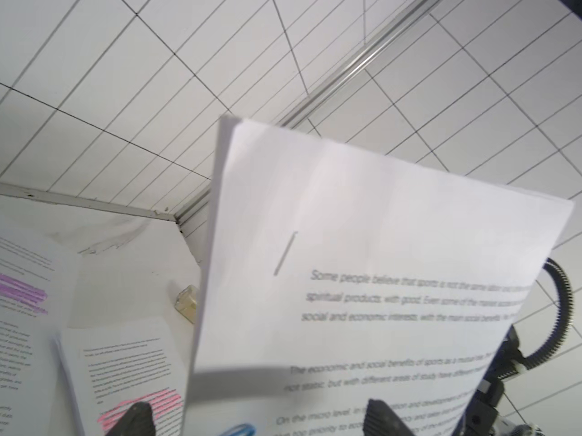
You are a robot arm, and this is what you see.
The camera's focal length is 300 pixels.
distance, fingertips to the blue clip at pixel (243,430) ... 1.0 centimeters
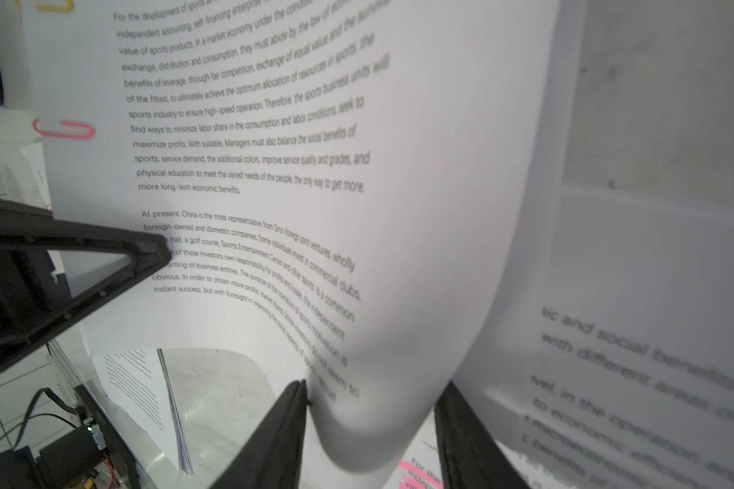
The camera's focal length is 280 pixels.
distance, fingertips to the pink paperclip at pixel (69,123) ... 18.0 centimeters
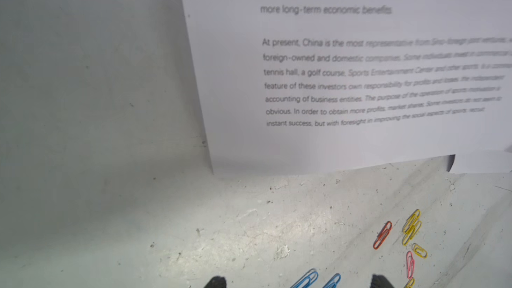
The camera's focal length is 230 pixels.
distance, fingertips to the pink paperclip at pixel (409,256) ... 19.3 centimeters
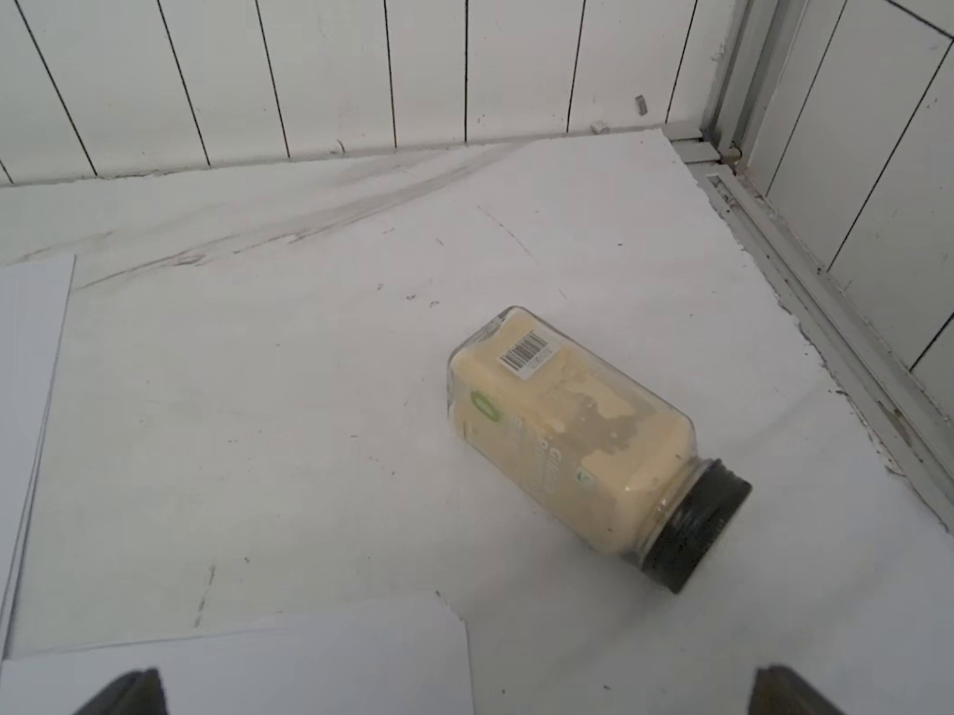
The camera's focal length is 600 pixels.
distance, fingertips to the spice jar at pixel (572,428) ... 11.5 centimeters
